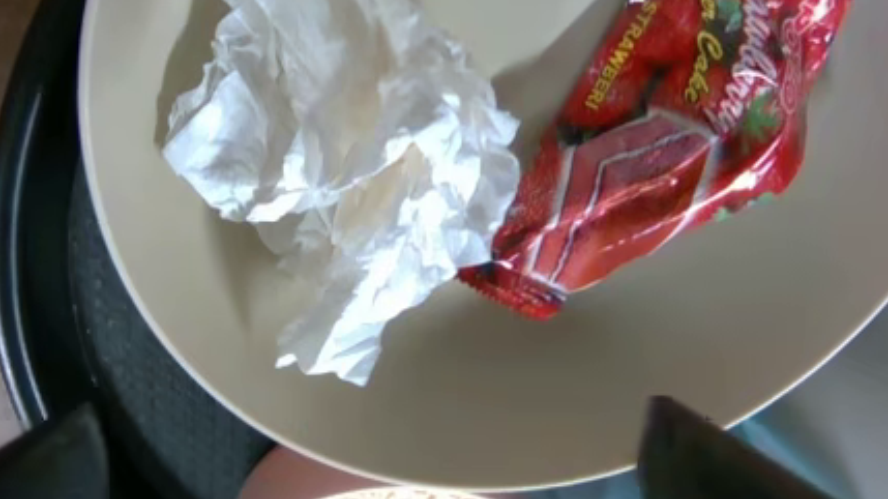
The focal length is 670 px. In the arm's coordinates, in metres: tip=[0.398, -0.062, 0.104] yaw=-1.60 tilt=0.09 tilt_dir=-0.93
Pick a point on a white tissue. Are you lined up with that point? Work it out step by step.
White tissue: pixel (340, 131)
Going straight down, the gripper lands at: (353, 244)
Error right in the picture ≈ -0.002 m
Error up in the picture ≈ 0.024 m
Picture right, in the arm's axes = (cos(yaw), sin(yaw)) = (cos(-1.60), sin(-1.60)) = (-0.029, -1.000)
Picture up, in the arm's axes = (-sin(yaw), cos(yaw)) = (1.000, -0.029)
Move = error right · picture right + error up · picture up = -0.002 · (-0.029, -1.000) + 0.024 · (1.000, -0.029) = (0.024, 0.001) m
New position = tip + move = (0.398, -0.062) + (0.024, 0.001) = (0.422, -0.061) m
Length of the move = √(0.024² + 0.001²) = 0.024 m
Lined up (within 0.02 m)? 0.024 ≥ 0.02, so no
